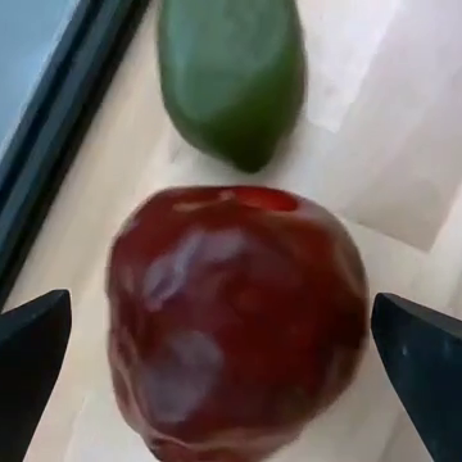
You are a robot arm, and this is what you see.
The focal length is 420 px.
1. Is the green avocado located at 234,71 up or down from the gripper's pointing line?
up
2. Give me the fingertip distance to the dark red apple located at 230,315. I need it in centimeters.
2.3
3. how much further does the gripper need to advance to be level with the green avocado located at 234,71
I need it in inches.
1.5
